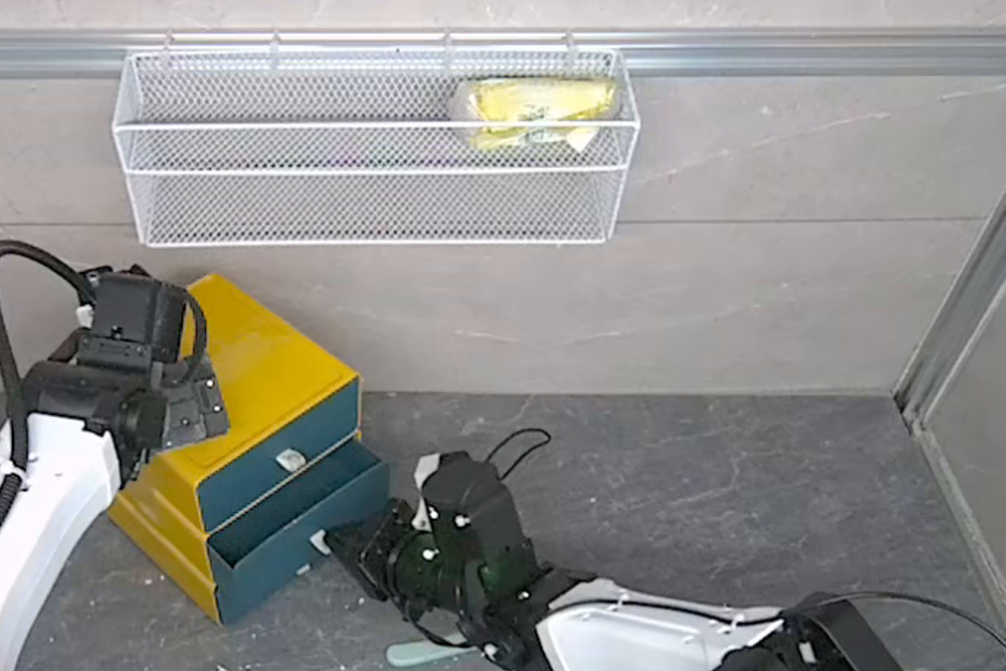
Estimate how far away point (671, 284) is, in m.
1.146
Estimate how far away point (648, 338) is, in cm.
120.0
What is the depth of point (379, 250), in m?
1.108
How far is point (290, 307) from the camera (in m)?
1.176
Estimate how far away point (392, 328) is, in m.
1.201
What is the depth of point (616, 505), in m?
1.139
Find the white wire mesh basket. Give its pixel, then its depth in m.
(452, 146), 0.912 m
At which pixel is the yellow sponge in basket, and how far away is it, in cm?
(508, 113), 86.5 cm
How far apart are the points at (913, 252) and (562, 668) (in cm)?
69.8
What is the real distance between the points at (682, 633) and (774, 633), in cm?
5.4
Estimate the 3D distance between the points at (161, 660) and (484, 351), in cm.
50.4
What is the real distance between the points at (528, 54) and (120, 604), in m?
0.637
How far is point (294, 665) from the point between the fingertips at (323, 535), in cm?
13.6
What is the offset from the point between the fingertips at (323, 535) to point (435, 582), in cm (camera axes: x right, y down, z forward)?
9.1, 3.2, -12.4
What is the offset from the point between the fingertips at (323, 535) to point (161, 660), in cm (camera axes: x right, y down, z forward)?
-15.7, 12.1, 5.3
